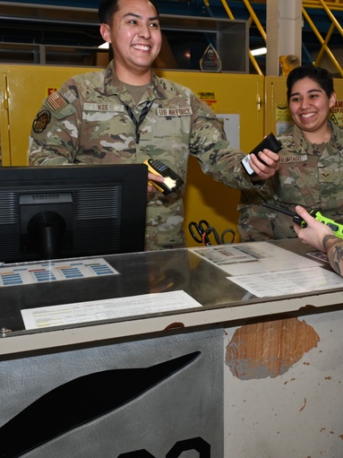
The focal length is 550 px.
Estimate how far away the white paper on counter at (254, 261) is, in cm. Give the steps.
Endpoints: (189, 248), (319, 265)
Actual span ≈ 39.7 cm
Span in pixels = √((319 - 189)² + (265 - 248)²) = 131 px
Distance = focal length · actual span / span in pixels = 550 · 39.7 / 131 = 166.7 cm
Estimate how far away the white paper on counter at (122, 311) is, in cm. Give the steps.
Endpoints: (22, 320), (194, 298)
Actual span ≈ 37.0 cm
Span in pixels = √((194 - 22)² + (320 - 298)²) = 173 px
Distance = focal length · actual span / span in pixels = 550 · 37.0 / 173 = 117.6 cm
